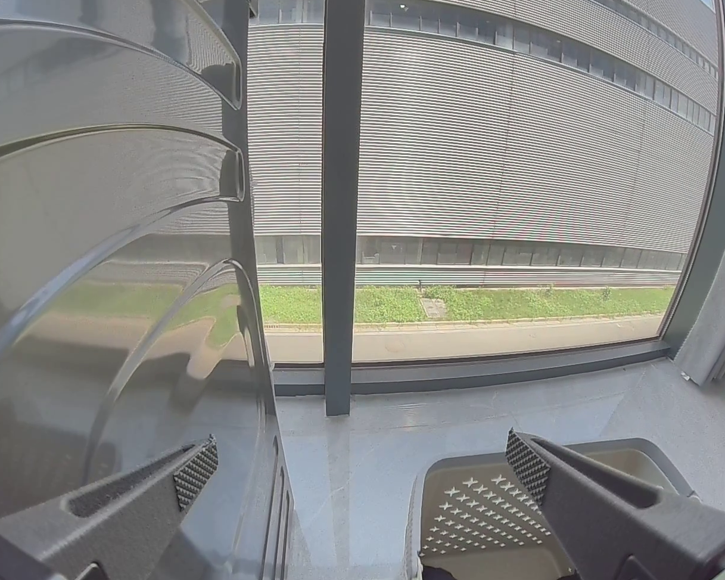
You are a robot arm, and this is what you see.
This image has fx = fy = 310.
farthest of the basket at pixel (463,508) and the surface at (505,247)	the surface at (505,247)
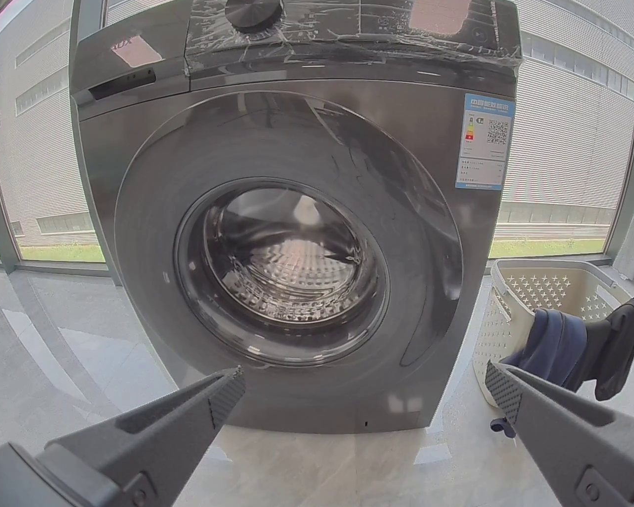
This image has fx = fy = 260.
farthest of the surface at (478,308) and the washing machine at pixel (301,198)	the surface at (478,308)
